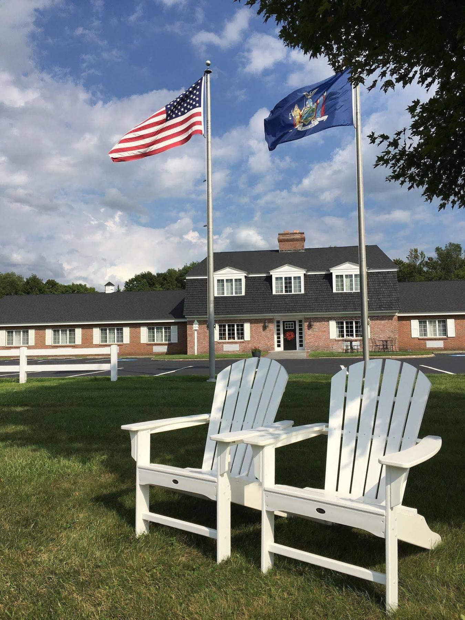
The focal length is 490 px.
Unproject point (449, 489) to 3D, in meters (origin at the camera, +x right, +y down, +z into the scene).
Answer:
(1.85, 1.53, 4.16)

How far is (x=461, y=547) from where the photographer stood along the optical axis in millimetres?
3143

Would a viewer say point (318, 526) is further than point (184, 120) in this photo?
No

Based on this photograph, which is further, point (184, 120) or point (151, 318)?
point (151, 318)

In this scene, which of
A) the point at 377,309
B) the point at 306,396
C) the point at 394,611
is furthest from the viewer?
the point at 377,309

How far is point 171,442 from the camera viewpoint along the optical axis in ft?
19.3

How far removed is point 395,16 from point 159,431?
3.61m

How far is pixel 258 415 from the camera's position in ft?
12.7

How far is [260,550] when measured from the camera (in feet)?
10.2

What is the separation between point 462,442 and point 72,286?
6473cm

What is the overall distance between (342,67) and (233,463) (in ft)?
12.2

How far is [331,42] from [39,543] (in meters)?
4.57

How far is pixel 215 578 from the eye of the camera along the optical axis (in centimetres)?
282

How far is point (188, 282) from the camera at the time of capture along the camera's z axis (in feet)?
105

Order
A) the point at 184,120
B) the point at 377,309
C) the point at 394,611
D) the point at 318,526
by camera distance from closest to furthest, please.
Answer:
1. the point at 394,611
2. the point at 318,526
3. the point at 184,120
4. the point at 377,309

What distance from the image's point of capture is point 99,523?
3.60 m

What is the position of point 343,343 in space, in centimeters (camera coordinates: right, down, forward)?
(675, 207, 2969)

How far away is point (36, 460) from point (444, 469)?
4.13m

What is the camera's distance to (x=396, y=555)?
8.29 feet

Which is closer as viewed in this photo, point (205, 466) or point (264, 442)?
point (264, 442)

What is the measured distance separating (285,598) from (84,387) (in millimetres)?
9766

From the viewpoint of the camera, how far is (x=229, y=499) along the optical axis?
3.09 metres

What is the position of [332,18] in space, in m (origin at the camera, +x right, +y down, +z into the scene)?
(0.73, -2.13, 3.55)
